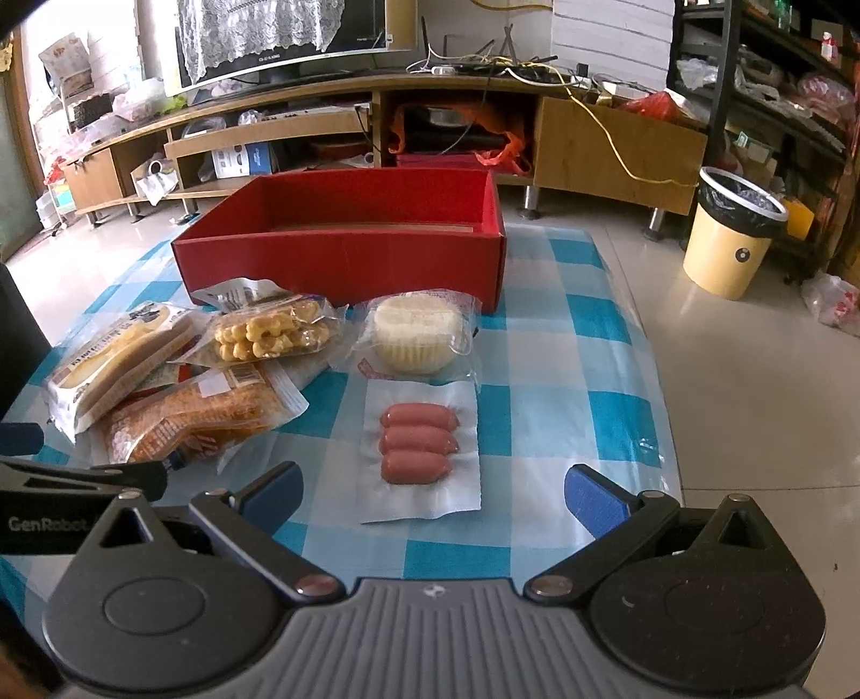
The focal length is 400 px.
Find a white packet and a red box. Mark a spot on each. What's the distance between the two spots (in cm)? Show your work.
White packet: pixel (383, 501), depth ≈ 20.9 cm
Red box: pixel (348, 236), depth ≈ 27.5 cm
Gap across the image ≈ 17.2 cm
Depth gap = 27.5 − 20.9 = 6.6 cm
Total distance = √(gap across the image² + depth gap²) = √(17.2² + 6.6²) = 18.4 cm
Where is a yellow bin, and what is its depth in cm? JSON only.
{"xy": [732, 234], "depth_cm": 68.7}
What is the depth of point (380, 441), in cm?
23.1
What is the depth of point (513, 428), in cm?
24.6
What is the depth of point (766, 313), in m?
0.79
